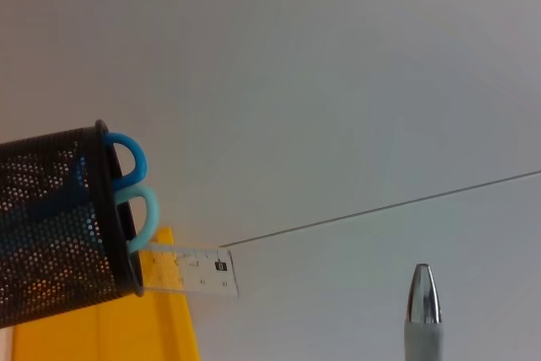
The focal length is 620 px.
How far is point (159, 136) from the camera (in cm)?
43.1
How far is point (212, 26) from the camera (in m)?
0.391
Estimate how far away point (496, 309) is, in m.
0.694
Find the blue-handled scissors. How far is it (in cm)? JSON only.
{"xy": [134, 192], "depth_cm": 25.4}
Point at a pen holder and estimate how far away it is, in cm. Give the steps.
Position in the image: (21, 247)
Endpoints: (10, 142), (49, 314)
Size in the image = √((49 − 10)² + (314 − 142)²) = 176 px
Actual size ≈ 7.4 cm
Depth = focal length × actual size ÷ size in the image = 620 × 7.4 ÷ 176 = 26.1 cm
